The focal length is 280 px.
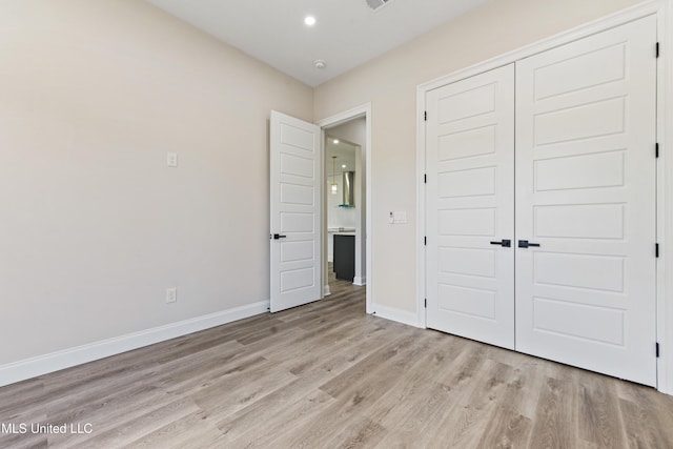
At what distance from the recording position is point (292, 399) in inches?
68.3

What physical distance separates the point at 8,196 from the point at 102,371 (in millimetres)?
1380

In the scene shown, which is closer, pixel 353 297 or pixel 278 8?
pixel 278 8

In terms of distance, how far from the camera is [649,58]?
6.02 ft

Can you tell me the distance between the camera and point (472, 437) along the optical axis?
1422 mm

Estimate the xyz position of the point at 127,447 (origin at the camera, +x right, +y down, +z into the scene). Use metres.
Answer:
(-1.01, 1.08, 1.36)

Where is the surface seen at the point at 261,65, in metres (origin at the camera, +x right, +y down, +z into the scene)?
(-0.92, -1.93, 3.41)

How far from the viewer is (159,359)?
7.38 ft

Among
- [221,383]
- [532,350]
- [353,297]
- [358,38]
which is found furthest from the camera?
[353,297]

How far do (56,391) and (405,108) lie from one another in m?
3.68

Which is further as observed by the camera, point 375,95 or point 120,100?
point 375,95

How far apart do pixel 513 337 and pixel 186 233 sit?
10.2 feet

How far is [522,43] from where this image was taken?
2.31 meters

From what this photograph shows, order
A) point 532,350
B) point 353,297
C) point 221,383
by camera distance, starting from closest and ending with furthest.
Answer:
point 221,383 → point 532,350 → point 353,297

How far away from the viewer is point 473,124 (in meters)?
2.57

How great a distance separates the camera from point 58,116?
2.09 m

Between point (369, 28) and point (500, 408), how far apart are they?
10.9ft

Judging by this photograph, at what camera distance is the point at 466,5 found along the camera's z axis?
8.25 feet

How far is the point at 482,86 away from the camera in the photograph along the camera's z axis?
2.52m

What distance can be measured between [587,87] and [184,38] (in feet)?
11.5

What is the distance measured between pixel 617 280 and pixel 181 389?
3.04 meters

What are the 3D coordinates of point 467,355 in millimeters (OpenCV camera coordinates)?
(1073, 1078, 2297)

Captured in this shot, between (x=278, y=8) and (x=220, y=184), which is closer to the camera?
(x=278, y=8)
